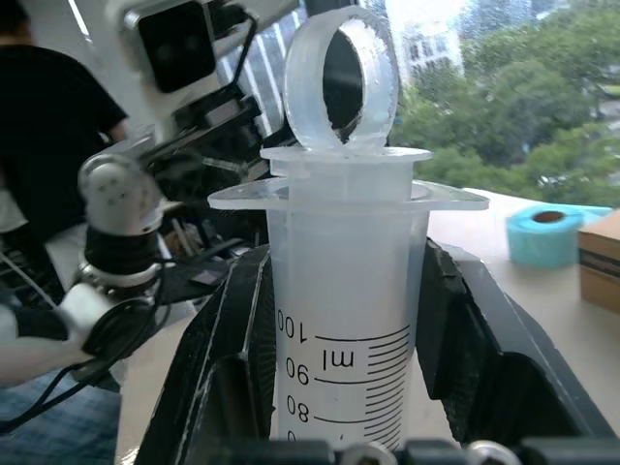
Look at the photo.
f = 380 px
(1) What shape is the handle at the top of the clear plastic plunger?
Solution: A round ring
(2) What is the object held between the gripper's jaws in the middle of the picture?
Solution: A large plastic syringe
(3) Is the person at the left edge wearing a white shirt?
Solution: No, the person's shirt is black.
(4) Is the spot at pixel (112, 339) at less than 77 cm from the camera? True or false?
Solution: True.
